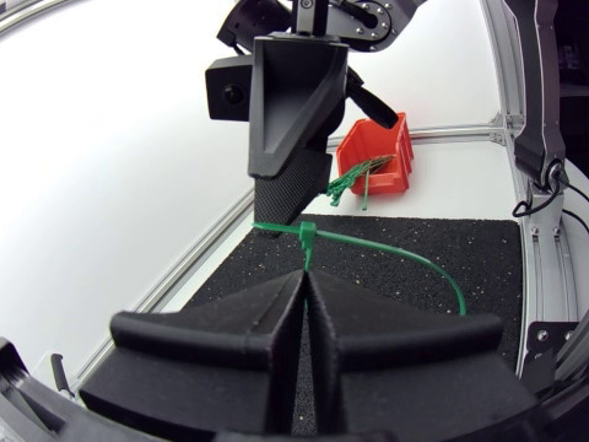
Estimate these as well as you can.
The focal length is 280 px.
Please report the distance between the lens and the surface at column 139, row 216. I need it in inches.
23 inches

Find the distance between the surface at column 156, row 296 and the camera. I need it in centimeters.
58 centimeters

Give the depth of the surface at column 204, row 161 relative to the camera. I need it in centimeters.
72 centimeters

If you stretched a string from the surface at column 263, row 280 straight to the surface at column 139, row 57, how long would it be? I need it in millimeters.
608 millimeters

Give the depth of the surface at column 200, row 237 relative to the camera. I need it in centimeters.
71 centimeters

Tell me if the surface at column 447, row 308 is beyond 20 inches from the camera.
no

